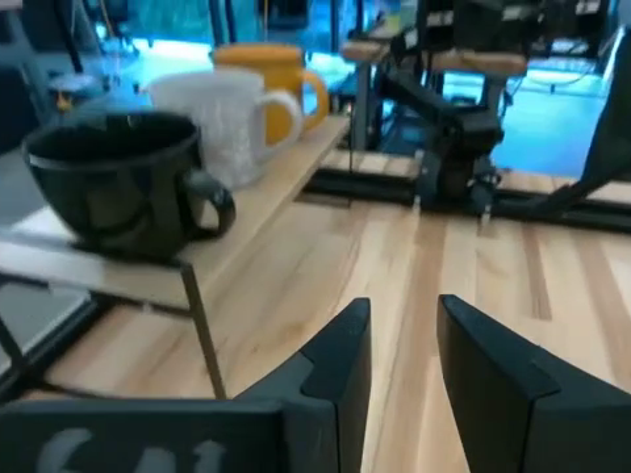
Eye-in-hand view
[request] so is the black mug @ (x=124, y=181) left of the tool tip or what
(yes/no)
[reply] yes
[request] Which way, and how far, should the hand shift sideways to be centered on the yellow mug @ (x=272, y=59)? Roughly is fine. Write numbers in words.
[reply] left: one hundred twelve millimetres
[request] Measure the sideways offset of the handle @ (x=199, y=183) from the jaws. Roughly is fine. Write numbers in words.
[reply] left: one hundred twenty millimetres
